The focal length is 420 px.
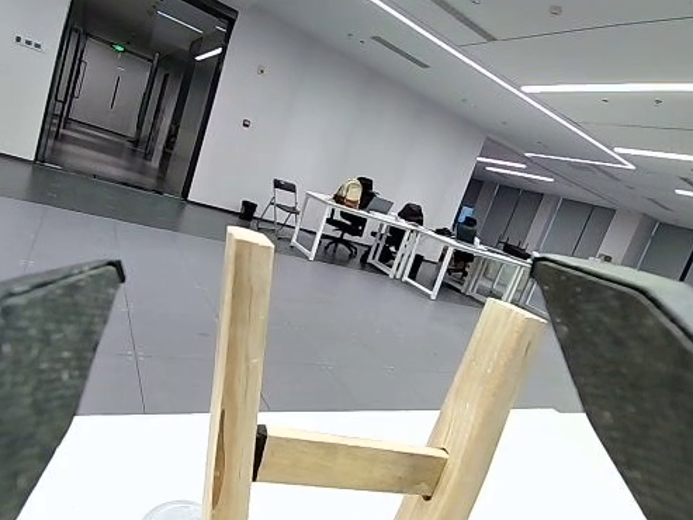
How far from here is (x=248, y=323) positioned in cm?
17.2

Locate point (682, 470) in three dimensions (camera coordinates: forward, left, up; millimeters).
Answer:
(65, -52, -32)

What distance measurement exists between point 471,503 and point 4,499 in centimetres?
22.0

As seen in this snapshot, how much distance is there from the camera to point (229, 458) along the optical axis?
0.181 metres

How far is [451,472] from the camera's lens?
227 mm

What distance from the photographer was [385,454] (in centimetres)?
22.0

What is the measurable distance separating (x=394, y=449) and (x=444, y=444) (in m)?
0.034

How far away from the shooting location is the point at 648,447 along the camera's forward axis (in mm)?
70

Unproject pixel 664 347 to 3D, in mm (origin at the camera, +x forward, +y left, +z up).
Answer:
(66, -49, -14)

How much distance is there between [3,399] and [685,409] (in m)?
0.108

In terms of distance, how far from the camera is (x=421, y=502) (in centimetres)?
23.8

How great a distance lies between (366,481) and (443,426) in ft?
0.177

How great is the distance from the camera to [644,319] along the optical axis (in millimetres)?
68

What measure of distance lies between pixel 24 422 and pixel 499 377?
209 millimetres

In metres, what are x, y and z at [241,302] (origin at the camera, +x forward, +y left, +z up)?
(0.170, 0.042, -0.017)

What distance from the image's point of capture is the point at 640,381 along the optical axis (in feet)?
0.230

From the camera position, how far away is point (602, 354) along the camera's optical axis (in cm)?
7.7
